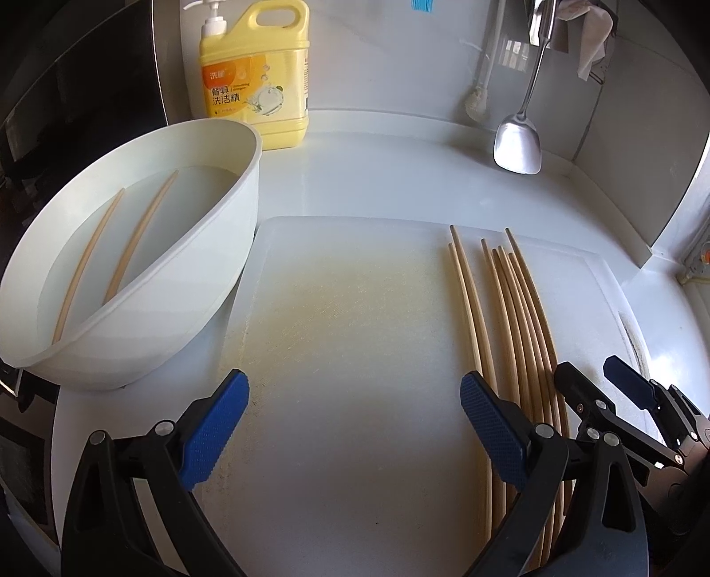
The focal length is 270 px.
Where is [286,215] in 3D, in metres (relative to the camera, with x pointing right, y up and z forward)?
(-0.061, 0.072, 0.227)

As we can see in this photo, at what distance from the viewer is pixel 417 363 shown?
0.146 metres

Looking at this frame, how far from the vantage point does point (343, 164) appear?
296 millimetres

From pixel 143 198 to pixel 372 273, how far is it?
0.256 metres

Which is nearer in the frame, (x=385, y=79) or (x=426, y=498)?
(x=426, y=498)

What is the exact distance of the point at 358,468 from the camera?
11.1cm

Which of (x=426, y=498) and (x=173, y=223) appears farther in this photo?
(x=173, y=223)

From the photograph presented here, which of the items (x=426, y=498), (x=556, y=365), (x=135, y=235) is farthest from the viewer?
(x=135, y=235)

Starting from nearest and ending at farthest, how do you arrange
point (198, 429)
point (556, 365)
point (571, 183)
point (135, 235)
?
point (198, 429), point (556, 365), point (135, 235), point (571, 183)

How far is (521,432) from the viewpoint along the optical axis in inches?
2.52

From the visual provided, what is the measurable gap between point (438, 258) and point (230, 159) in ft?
0.723

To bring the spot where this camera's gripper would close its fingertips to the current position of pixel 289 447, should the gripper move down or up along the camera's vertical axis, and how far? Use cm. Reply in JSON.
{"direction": "down", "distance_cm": 3.8}

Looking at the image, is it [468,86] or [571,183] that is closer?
[468,86]

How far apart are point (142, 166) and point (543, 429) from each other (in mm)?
408

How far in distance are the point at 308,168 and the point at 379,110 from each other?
0.600 feet

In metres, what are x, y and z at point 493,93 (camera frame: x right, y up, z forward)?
(0.226, 0.334, 0.309)

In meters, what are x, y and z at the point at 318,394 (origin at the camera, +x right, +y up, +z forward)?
(-0.019, -0.050, 0.132)

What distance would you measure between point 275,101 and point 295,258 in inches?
9.21

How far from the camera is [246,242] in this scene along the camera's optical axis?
16.6 cm

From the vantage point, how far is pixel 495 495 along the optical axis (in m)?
0.099

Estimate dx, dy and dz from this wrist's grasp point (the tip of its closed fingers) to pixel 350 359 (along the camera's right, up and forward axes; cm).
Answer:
(-0.2, 0.1, 1.5)

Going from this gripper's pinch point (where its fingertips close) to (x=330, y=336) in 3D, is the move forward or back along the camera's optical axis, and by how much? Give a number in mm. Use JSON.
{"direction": "forward", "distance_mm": 23}

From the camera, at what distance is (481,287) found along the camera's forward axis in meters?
0.182

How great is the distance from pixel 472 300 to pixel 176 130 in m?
0.341

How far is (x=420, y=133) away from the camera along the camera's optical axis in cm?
37.5

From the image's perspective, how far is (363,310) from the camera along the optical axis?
165 millimetres

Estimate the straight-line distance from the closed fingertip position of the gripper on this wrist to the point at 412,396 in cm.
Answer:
3.6
